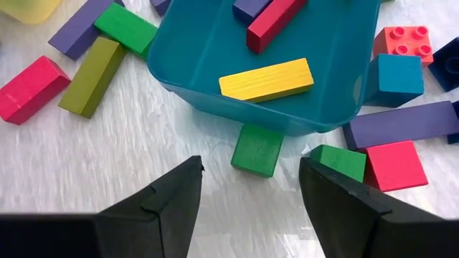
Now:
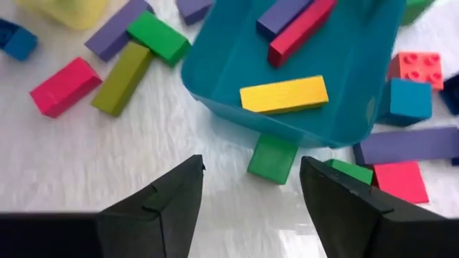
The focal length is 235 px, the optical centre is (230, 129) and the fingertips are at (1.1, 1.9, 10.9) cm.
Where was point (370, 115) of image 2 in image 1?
[357, 95]
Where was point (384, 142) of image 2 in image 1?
[375, 122]
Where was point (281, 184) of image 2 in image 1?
[269, 176]
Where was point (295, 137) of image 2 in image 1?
[280, 125]
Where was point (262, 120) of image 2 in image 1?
[245, 109]
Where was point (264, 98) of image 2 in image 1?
[245, 86]
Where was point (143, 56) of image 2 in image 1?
[112, 51]
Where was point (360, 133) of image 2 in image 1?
[348, 113]
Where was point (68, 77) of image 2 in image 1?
[32, 79]
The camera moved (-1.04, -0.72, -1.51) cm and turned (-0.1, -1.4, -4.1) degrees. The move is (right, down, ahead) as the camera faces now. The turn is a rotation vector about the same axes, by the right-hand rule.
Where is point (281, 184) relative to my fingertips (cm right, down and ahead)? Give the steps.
In image 1: (269, 176)
Lens distortion: small
Without the rotation = (269, 176) rotated by (0.1, 1.4, 4.1) degrees = (271, 179)
Shift in x = 271 - 281 = -10 px
Pixels from centre = 271 - 230 = 41 px
Depth = (focal length · move right - pixels from centre · move ahead) / shift = (235 · (-1.04) - 41 · (-1.51)) / (-10) = (-244.4 - (-61.91)) / (-10) = -182.49 / (-10) = 18.2 cm
Right of the camera = (x - centre x) · depth / focal length = (281 - 230) · 18.2 / 235 = 3.9 cm
Down from the camera = (y - centre y) · depth / focal length = (184 - 129) · 18.2 / 235 = 4.3 cm
Offset = (right, down, depth) - fingertips = (3.9, 4.3, 18.2) - (1.1, 1.9, 10.9) = (2.8, 2.4, 7.3) cm
If I closed now, would that point be between the fingertips? no
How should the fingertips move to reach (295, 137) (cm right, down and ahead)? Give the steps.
In image 1: (280, 125)
Lens distortion: small
Without the rotation = (280, 125) rotated by (0.1, 1.4, 4.1) degrees = (286, 128)
Shift in x = 286 - 295 = -9 px, too small to triangulate
Estimated depth ≈ 16.4 cm
Right of the camera = (x - centre x) · depth / focal length = (295 - 230) · 16.4 / 235 = 4.5 cm
Down from the camera = (y - centre y) · depth / focal length = (137 - 129) · 16.4 / 235 = 0.6 cm
Offset = (right, down, depth) - fingertips = (4.5, 0.6, 16.4) - (1.1, 1.9, 10.9) = (3.4, -1.3, 5.5) cm
If I closed now, would that point be between the fingertips? no
